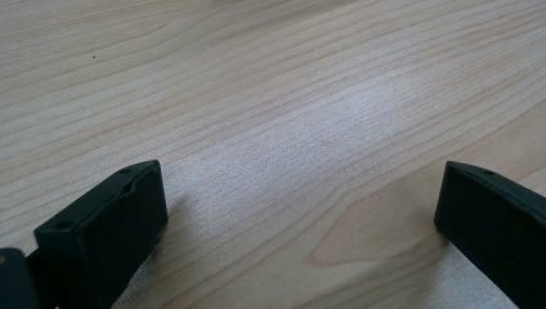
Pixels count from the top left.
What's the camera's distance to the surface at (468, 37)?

13.8 centimetres from the camera.

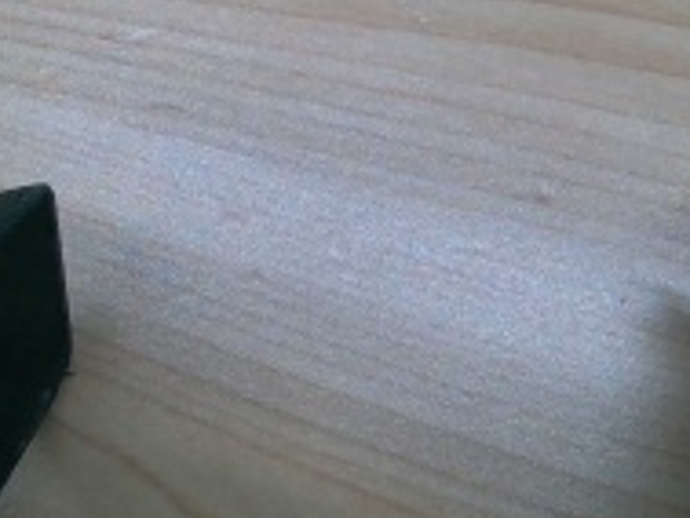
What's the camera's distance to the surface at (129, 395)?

9.8 centimetres from the camera.

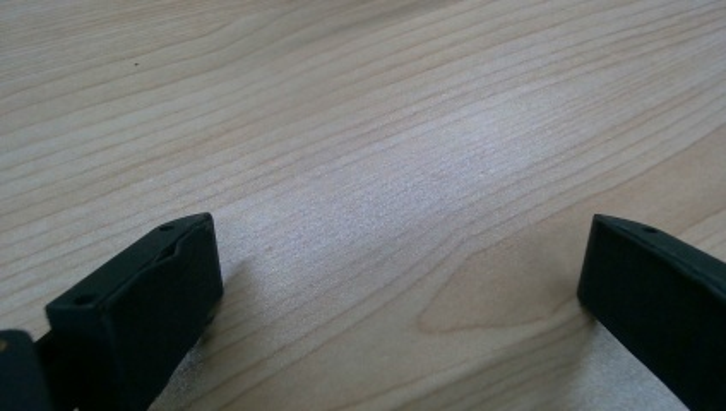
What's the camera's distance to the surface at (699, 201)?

11.0 centimetres from the camera.

